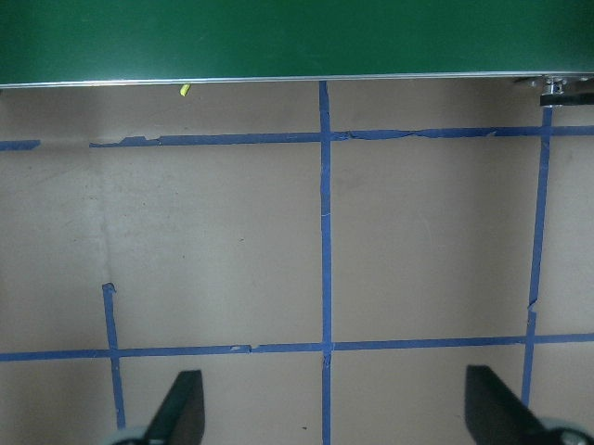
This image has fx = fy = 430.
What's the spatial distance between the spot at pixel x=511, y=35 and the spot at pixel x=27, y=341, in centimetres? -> Straight line: 60.0cm.
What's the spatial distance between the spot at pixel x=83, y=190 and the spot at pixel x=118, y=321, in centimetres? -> Straight line: 15.4cm.
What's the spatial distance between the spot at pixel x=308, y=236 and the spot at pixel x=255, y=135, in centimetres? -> Straight line: 12.5cm.
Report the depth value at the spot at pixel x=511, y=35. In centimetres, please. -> Looks like 37.7cm.
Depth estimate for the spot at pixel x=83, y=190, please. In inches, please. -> The camera is 18.4in from the spot at pixel x=83, y=190.
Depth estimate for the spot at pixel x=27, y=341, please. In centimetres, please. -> The camera is 49.6cm from the spot at pixel x=27, y=341.
